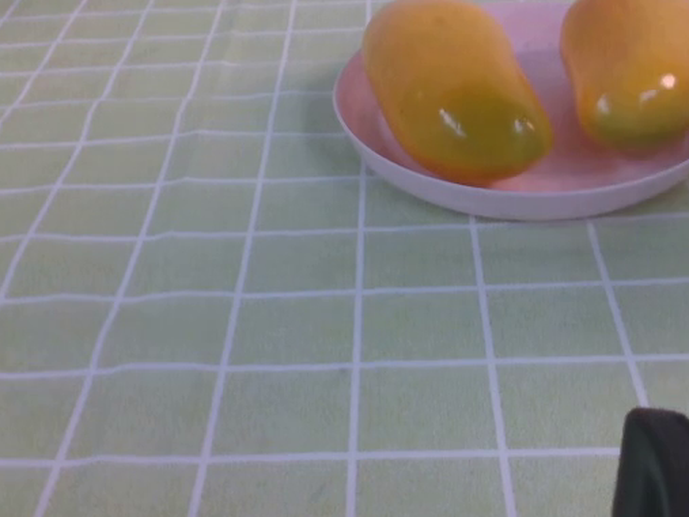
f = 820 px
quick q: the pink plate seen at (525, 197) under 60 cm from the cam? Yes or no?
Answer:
Yes.
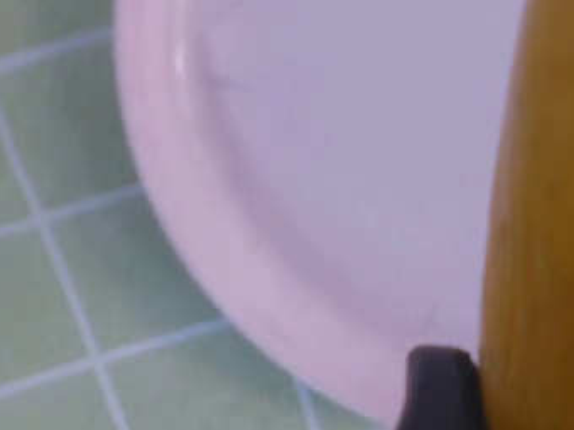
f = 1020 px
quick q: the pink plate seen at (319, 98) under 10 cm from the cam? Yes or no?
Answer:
No.
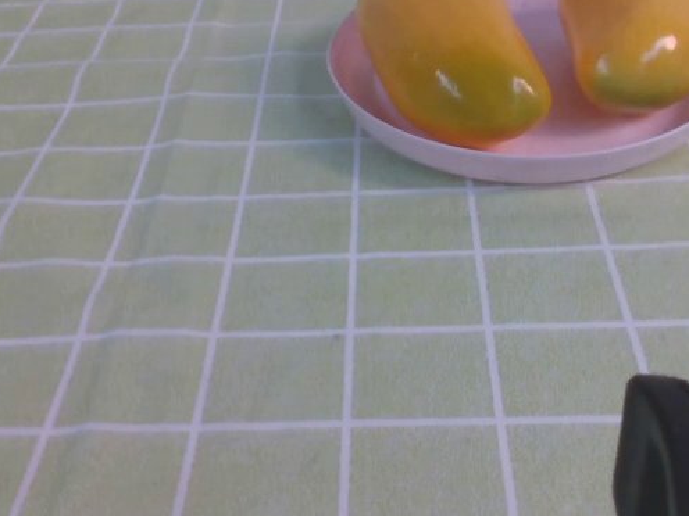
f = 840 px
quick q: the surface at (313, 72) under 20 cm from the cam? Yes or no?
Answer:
No.
